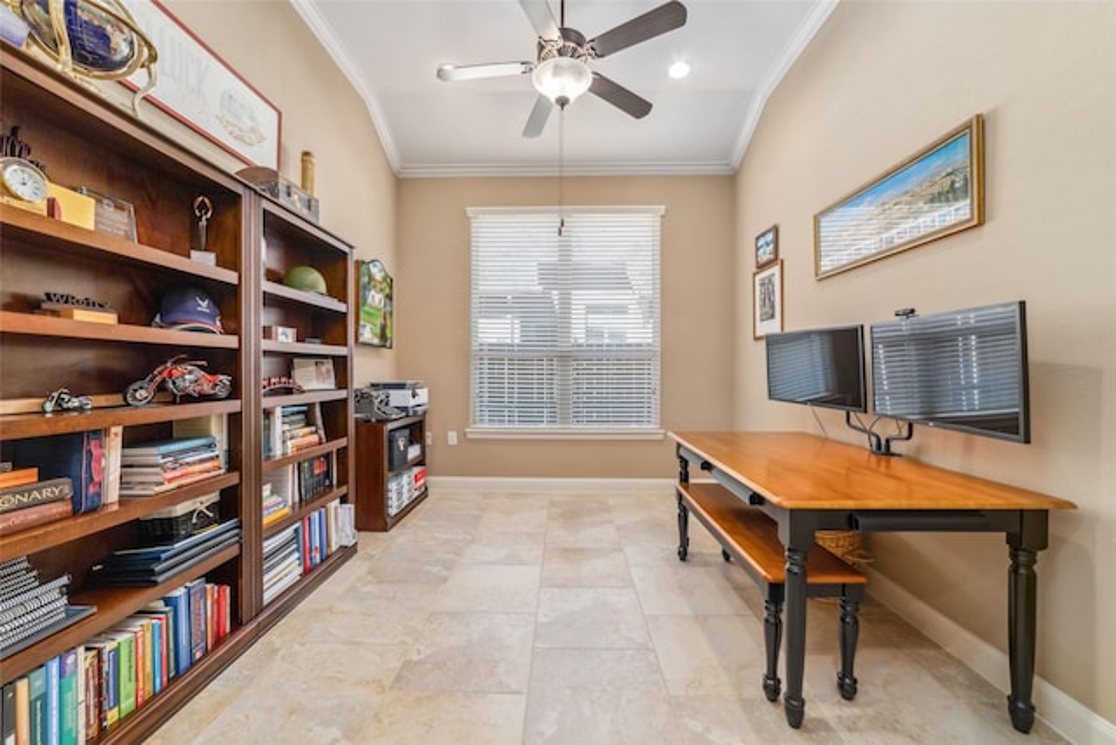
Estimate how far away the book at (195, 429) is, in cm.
156.9
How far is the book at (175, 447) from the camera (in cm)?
139.6
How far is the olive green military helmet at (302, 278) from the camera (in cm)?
211.5
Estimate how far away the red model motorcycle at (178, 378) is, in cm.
140.5
